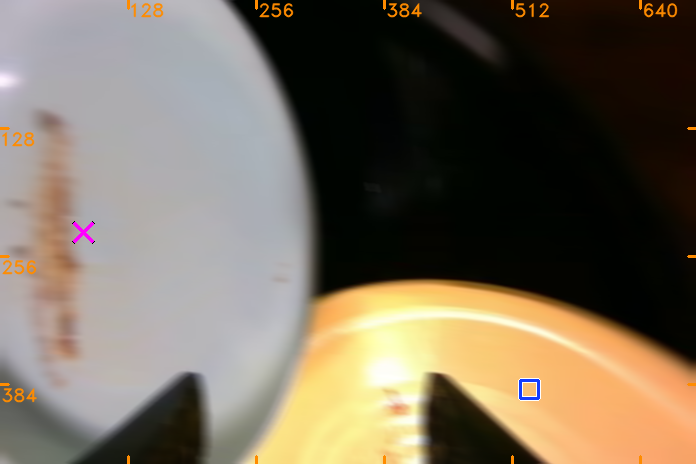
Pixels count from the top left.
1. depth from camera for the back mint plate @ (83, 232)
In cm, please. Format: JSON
{"estimate_cm": 16.9}
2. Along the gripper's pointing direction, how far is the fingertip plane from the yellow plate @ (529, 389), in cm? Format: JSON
{"estimate_cm": 3.2}
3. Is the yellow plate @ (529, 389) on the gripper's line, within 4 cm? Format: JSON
{"estimate": false}
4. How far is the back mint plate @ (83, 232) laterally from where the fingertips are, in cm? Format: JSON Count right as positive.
{"right_cm": -8.2}
